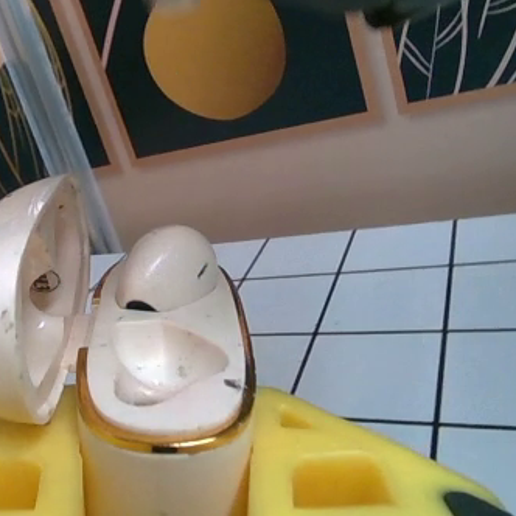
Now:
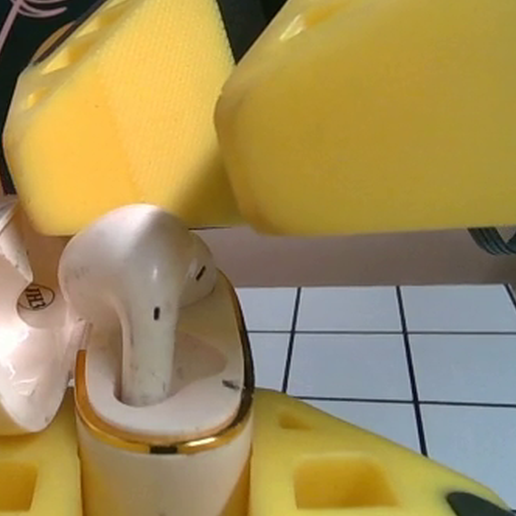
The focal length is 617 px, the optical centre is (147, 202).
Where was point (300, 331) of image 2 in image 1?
[460, 264]
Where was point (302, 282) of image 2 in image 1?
[455, 214]
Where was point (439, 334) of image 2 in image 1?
out of view
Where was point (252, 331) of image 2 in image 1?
[404, 268]
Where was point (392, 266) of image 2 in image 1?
out of view
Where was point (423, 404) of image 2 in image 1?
out of view
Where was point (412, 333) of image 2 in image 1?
out of view
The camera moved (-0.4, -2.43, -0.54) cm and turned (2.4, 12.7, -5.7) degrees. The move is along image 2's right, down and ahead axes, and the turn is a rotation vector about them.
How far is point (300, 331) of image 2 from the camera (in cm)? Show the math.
Match in image 1: (460, 264)
Lens distortion: small
With the camera's turn undone = (460, 264) rotated by (-2.4, -12.7, 5.7) degrees = (296, 306)
Shift in y = 306 - 331 = -25 px
Pixels from centre = 306 - 202 = 104 px
Depth = (focal length * move down - pixels from centre * move ahead) / shift = (617 * (-2.43) - 104 * (-0.54)) / (-25) = (-1499.31 - (-56.16)) / (-25) = -1443.15 / (-25) = 57.7 cm
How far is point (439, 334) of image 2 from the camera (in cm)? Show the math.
Match in image 1: out of view, so can't triangulate
Estimated depth ~ 54.3 cm
